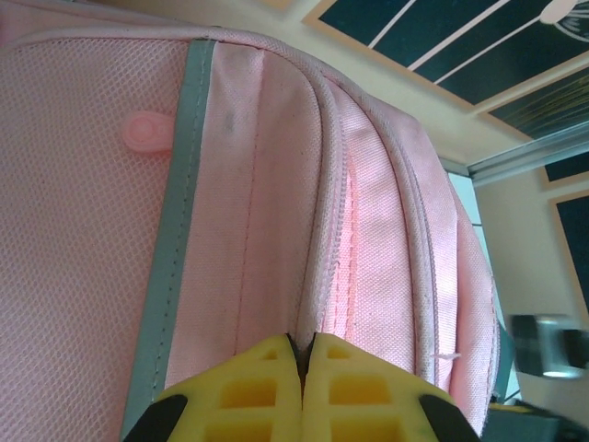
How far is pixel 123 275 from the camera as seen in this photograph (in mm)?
124

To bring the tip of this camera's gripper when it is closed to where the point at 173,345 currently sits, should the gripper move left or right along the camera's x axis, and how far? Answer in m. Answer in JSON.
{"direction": "left", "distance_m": 0.040}

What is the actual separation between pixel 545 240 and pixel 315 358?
779mm

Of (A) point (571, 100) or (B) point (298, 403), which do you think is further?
(A) point (571, 100)

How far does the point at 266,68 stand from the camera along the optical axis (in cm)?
14.0

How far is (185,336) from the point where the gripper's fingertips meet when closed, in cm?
4.5

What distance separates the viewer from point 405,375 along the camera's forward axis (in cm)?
7.1

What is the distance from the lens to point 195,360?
0.12 metres

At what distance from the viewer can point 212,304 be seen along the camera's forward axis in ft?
0.41

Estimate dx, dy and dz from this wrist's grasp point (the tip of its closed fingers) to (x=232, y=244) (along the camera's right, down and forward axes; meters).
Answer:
(-0.023, -0.027, 0.036)

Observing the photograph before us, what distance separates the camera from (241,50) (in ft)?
0.46

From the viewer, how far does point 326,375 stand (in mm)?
71

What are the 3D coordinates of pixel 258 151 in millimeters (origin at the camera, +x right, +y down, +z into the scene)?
(-13, -27, 136)

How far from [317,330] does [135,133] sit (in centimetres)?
9.7

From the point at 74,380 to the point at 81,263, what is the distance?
0.123 ft

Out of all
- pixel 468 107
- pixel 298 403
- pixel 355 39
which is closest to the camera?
pixel 298 403

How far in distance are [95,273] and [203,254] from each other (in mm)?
37

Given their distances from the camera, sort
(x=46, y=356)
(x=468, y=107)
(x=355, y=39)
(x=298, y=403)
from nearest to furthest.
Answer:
(x=298, y=403) → (x=46, y=356) → (x=355, y=39) → (x=468, y=107)

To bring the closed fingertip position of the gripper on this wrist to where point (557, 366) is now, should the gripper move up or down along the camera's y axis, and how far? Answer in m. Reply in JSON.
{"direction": "down", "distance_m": 0.061}

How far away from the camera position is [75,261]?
4.87 inches

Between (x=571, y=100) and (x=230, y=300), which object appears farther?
(x=571, y=100)

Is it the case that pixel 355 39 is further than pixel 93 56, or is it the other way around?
pixel 355 39

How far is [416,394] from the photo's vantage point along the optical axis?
6.4 centimetres

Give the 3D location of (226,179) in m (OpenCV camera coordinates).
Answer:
(-0.024, -0.016, 0.135)

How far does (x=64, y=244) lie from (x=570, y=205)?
802mm

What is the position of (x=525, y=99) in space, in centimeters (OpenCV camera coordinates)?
(33.7, -17.8, 52.1)

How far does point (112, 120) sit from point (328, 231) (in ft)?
0.30
